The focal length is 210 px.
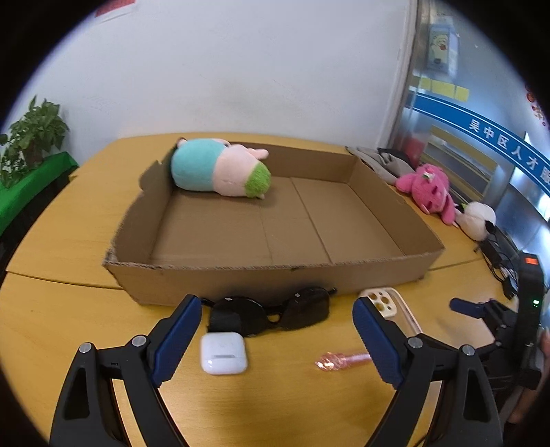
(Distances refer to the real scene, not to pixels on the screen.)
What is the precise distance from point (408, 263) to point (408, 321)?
8.4cm

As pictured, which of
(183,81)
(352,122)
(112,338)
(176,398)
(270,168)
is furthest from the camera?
(352,122)

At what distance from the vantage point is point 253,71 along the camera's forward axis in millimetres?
656

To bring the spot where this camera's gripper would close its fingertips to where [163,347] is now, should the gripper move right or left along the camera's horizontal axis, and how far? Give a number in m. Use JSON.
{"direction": "left", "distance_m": 0.044}

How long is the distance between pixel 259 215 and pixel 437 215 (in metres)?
0.606

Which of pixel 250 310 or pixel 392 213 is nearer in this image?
pixel 250 310

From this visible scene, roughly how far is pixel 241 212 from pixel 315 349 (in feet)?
0.805

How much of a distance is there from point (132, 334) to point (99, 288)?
87mm

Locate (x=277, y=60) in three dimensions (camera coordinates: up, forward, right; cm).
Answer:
(72.5, 63.5, 0.7)

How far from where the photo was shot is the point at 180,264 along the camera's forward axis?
250 mm

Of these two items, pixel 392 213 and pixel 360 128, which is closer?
pixel 392 213

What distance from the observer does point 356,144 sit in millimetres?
959

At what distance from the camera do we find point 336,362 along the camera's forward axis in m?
0.183

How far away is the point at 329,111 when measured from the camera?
0.826 m

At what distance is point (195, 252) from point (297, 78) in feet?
2.758

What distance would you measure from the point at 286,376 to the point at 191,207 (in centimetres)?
29.6

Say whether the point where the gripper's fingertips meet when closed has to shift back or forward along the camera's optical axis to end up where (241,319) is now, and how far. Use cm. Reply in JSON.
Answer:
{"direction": "forward", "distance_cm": 5.9}

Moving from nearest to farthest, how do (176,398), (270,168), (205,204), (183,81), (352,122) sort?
(176,398) < (205,204) < (270,168) < (183,81) < (352,122)

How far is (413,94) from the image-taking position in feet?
2.442

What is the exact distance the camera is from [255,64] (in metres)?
0.638

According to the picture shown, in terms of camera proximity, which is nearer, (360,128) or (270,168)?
(270,168)

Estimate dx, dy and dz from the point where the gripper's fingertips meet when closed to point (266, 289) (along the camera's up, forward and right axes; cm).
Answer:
(-1.4, 6.6, -0.8)

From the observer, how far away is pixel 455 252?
40.4cm

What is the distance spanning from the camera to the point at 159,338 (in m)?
0.070

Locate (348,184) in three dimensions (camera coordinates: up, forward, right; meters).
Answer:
(0.143, 0.531, 0.194)

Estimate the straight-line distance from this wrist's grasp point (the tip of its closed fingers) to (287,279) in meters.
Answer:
0.060

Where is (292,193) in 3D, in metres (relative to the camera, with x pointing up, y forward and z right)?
(0.094, 0.440, 0.035)
